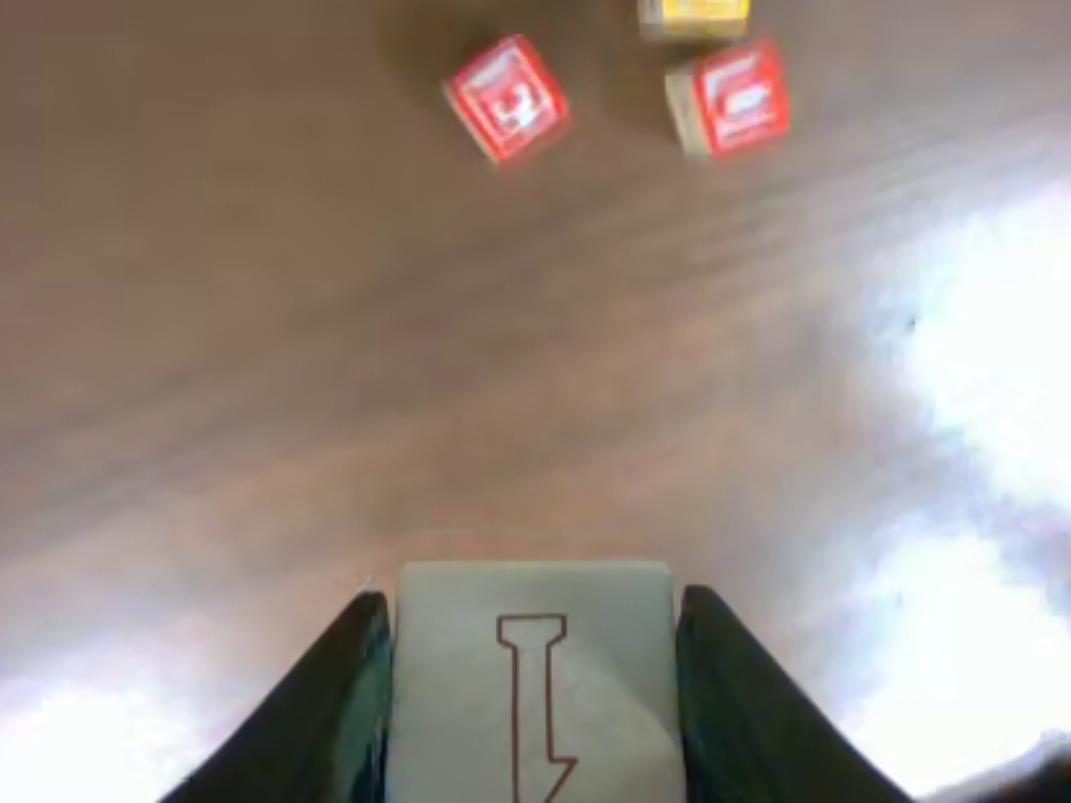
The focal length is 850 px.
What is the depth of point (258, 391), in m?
0.317
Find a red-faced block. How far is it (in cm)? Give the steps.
Position in the image: (508, 102)
Edge pixels: (479, 59), (537, 142)
Apparent size = √((537 - 479)² + (142 - 59)²) = 101 px
Actual size ≈ 3.2 cm
Distance = focal length × actual size / apparent size = 850 × 3.2 / 101 = 26.9 cm
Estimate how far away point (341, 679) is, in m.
0.073
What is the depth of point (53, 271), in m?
0.295
